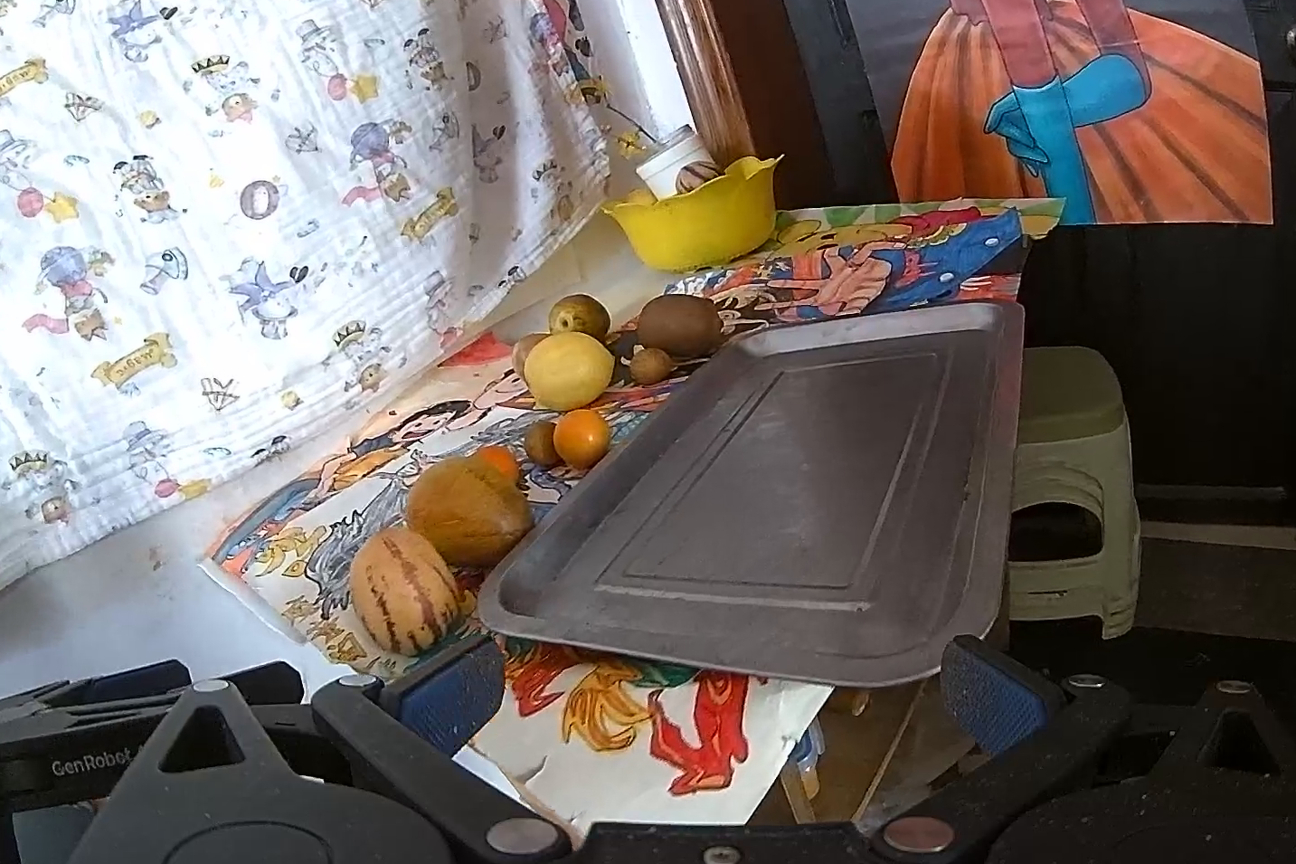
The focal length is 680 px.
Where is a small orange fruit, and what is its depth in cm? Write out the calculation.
Pixel: (581, 436)
Opposite edges: (562, 457), (603, 416)
Size in the image = √((603 - 562)² + (457 - 416)²) = 58 px
Actual size ≈ 3.3 cm
Distance = focal length · actual size / size in the image = 680 · 3.3 / 58 = 38.7 cm
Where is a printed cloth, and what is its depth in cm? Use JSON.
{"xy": [295, 126], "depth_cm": 43.0}
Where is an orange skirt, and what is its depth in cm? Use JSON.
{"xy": [1184, 158], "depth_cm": 69.7}
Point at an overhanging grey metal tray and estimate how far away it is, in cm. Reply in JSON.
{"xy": [807, 513], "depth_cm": 27.7}
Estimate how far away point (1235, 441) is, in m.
0.87
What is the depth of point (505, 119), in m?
0.63
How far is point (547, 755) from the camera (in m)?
0.19
